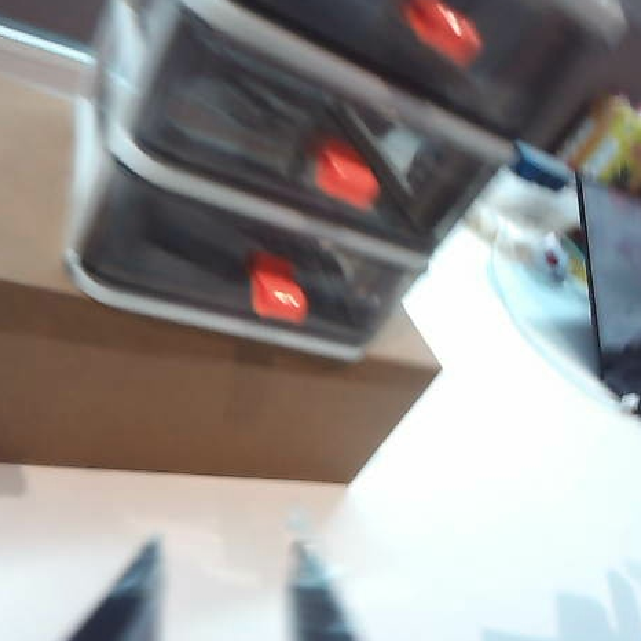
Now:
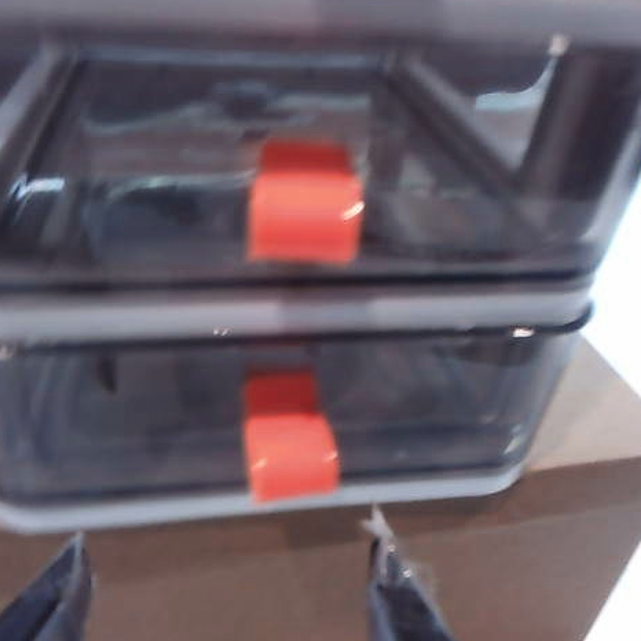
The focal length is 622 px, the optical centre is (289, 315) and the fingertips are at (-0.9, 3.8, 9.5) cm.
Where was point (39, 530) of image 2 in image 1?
[111, 304]
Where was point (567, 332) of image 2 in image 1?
[412, 278]
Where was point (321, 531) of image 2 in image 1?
[255, 356]
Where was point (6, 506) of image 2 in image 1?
[93, 283]
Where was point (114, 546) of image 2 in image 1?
[145, 329]
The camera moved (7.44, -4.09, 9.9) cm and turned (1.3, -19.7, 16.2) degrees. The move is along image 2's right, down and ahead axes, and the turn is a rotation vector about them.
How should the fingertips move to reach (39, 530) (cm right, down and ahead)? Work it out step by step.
Match in image 1: (111, 304)
Lens distortion: small
Corrected for the turn = (111, 304) rotated by (-1.3, 19.7, -16.2) degrees = (333, 337)
Parallax in x = 333 - 39 = 294 px
Pixels from centre = 333 - 289 = 44 px
Depth = (focal length * move right - pixels from centre * move ahead) / parallax = (622 * 7.44 - 44 * 9.9) / 294 = (4627.68 - 435.6) / 294 = 4192.08 / 294 = 14.3 cm
Right of the camera = (x - centre x) * depth / focal length = (39 - 289) * 14.3 / 622 = -5.7 cm
Down from the camera = (y - centre y) * depth / focal length = (530 - 315) * 14.3 / 622 = 4.9 cm
From the fingertips = (right, down, depth) - fingertips = (-5.7, 4.9, 14.3) - (-0.9, 3.8, 9.5) = (-4.8, 1.1, 4.8) cm
Is that point where the fingertips would close? no
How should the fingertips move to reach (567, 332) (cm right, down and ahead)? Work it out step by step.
Match in image 1: (412, 278)
Lens distortion: small
Corrected for the turn = (412, 278) rotated by (-1.3, 19.7, -16.2) degrees = (641, 218)
Parallax in y = 218 - 332 = -114 px
Pixels from centre = 218 - 315 = -97 px
Depth = (focal length * move down - pixels from centre * move ahead) / parallax = (622 * (-4.09) - (-97) * 9.9) / (-114) = (-2543.98 - (-960.3)) / (-114) = -1583.68 / (-114) = 13.9 cm
Right of the camera = (x - centre x) * depth / focal length = (567 - 289) * 13.9 / 622 = 6.2 cm
Down from the camera = (y - centre y) * depth / focal length = (332 - 315) * 13.9 / 622 = 0.4 cm
From the fingertips = (right, down, depth) - fingertips = (6.2, 0.4, 13.9) - (-0.9, 3.8, 9.5) = (7.1, -3.4, 4.4) cm
Is that point where the fingertips would close? no
